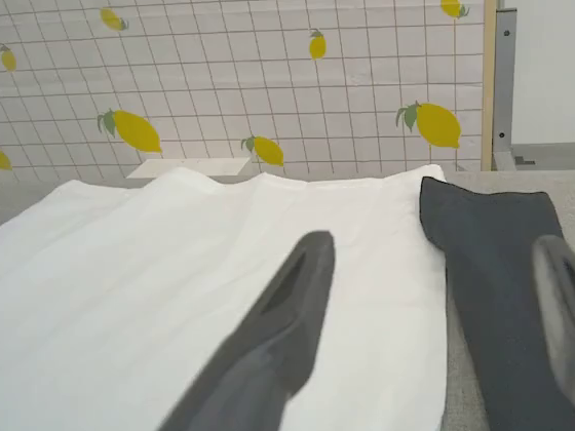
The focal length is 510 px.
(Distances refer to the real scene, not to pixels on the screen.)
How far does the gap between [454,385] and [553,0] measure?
895mm

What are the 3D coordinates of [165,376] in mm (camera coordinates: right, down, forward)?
(-57, 79, 271)

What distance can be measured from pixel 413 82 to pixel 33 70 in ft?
2.34

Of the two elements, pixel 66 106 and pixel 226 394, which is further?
pixel 66 106

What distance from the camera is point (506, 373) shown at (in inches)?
8.38

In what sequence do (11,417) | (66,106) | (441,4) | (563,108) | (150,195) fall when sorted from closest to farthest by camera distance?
(11,417), (150,195), (441,4), (563,108), (66,106)

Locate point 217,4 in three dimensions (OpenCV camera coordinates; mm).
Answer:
(-113, -354, 887)

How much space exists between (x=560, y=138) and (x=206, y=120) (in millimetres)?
728

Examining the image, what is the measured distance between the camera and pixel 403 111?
885 millimetres

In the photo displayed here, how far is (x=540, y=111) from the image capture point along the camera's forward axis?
968mm

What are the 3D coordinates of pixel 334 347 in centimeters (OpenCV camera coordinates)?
(2.4, 6.8, 26.1)

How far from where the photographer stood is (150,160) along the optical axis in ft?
3.61

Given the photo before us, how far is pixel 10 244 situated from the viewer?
0.42m

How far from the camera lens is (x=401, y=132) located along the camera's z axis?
907mm

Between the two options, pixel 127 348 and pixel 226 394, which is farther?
pixel 127 348

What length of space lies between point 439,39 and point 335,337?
0.68m

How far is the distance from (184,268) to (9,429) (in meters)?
0.12

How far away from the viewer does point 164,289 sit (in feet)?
1.08

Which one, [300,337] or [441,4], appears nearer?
[300,337]

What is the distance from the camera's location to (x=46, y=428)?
0.26m

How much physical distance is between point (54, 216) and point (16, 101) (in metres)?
0.78

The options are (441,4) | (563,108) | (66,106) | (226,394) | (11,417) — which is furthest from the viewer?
(66,106)

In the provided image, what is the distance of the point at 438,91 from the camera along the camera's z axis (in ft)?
2.77
